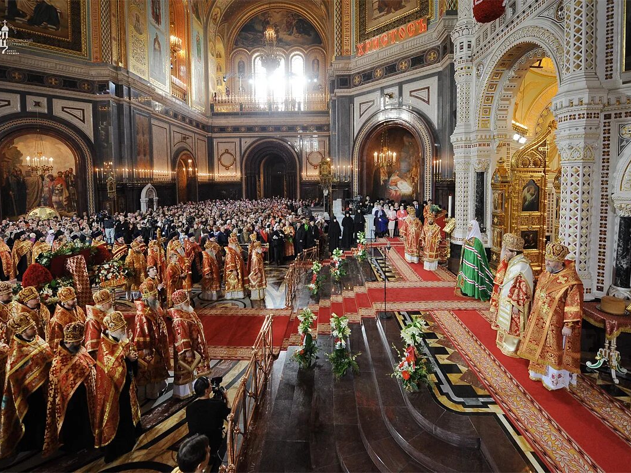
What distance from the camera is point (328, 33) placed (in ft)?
102

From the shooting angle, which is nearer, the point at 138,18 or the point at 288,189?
the point at 138,18

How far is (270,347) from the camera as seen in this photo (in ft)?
20.3

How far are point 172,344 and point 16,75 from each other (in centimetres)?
1832

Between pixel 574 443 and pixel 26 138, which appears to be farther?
pixel 26 138

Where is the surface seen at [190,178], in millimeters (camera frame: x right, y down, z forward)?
(-9573, -4453, 29102)

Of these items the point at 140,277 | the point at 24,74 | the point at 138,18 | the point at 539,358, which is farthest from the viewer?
the point at 138,18

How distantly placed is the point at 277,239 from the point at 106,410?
977 cm

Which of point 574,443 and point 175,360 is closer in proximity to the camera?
point 574,443

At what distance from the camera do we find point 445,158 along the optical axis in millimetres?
17049

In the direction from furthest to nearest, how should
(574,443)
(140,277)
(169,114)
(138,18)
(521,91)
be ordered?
(169,114) > (138,18) > (521,91) > (140,277) > (574,443)

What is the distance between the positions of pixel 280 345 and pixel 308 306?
1.91 meters

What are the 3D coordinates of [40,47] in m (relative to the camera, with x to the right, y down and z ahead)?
(-12.56, -8.66, 17.48)

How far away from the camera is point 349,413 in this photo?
4.51m

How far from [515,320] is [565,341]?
80cm

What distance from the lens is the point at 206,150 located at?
104 feet

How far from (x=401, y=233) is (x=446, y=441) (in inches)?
455

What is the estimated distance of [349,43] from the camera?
2157 cm

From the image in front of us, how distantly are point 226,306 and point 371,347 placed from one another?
14.9 feet

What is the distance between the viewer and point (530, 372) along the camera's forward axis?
15.5 ft

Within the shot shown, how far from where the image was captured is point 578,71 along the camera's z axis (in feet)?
18.4

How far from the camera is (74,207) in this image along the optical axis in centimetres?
1902

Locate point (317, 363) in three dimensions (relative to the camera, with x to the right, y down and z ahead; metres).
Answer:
(0.04, 1.97, 5.89)
